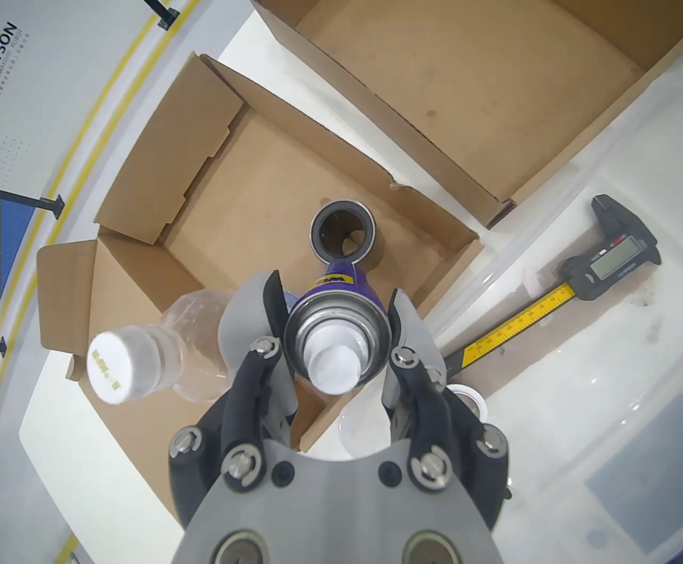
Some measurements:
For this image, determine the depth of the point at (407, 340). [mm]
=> 106 mm
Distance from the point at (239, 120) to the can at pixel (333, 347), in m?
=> 0.317 m
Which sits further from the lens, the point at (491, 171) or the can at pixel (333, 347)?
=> the point at (491, 171)
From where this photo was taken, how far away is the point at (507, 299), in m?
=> 0.219 m
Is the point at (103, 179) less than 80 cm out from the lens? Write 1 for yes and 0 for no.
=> 0
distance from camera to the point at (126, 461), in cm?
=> 35.0 cm
